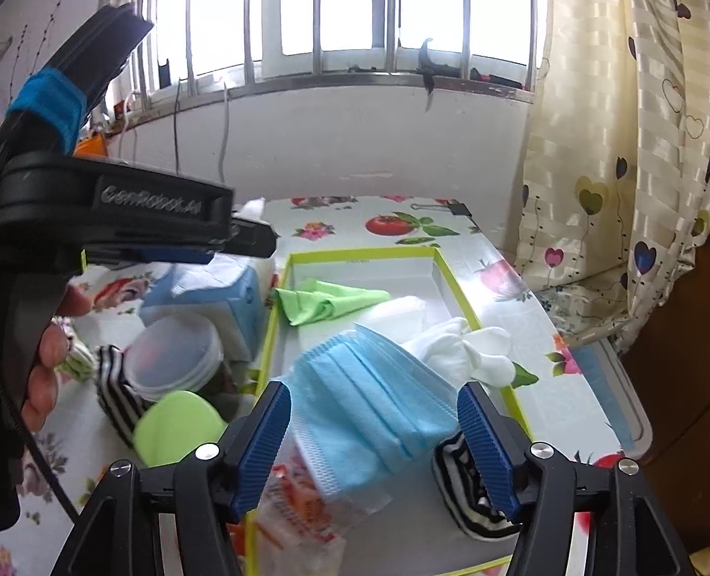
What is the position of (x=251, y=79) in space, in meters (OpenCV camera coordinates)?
(-0.211, -0.420, 0.517)

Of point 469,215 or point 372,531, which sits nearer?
point 372,531

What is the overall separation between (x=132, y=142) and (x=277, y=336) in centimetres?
71.4

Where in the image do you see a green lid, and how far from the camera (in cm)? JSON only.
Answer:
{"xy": [177, 428], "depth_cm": 12.8}

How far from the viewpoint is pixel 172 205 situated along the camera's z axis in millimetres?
84

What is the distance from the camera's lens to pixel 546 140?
1.521 ft

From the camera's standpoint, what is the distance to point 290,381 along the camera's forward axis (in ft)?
0.58

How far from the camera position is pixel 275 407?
10.1 centimetres

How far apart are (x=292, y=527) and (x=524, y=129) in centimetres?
69.3

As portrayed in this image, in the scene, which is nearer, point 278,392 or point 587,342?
point 278,392

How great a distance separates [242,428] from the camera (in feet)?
0.28

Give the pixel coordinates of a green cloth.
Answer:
(322, 299)

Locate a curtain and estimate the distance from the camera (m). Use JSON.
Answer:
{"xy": [623, 192], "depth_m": 0.431}

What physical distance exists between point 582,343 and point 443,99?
0.52 metres

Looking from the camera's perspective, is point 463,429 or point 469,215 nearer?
point 463,429

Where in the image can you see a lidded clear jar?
[177, 356]

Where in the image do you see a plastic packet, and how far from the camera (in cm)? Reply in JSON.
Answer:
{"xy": [301, 524], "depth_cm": 11.2}

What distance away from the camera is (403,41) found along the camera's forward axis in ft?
1.66

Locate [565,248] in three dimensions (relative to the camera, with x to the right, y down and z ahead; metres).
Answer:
(0.422, -0.087, 0.542)

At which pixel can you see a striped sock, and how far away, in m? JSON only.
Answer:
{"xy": [457, 493], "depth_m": 0.132}

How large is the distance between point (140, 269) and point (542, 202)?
69.4 centimetres

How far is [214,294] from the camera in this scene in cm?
20.6

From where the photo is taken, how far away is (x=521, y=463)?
0.211 feet
